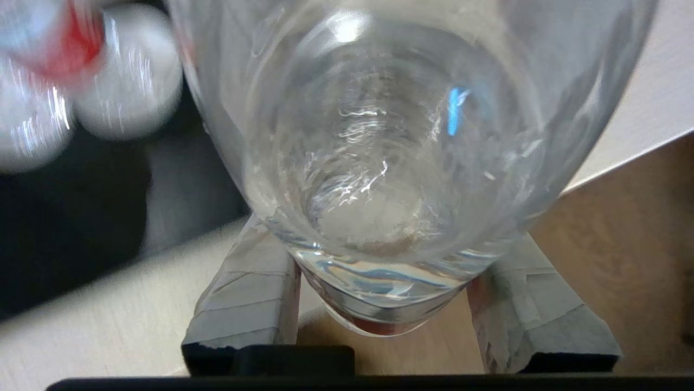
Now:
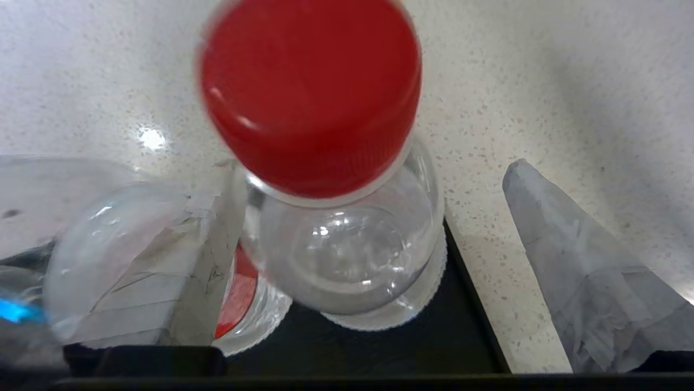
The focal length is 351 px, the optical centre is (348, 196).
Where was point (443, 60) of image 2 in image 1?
out of view
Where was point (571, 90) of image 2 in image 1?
out of view
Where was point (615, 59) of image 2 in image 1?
out of view
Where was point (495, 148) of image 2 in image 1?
out of view
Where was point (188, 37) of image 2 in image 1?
out of view
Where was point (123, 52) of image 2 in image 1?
out of view
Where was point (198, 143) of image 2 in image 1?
out of view
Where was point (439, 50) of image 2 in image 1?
out of view
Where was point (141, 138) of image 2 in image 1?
out of view
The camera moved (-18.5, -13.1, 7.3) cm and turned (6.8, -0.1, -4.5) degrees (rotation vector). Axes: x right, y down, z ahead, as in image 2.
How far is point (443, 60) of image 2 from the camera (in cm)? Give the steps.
Match in image 1: out of view, so can't triangulate
Estimated depth ≈ 25.6 cm
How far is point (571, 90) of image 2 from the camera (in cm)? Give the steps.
Match in image 1: out of view, so can't triangulate
Estimated depth ≈ 24.8 cm
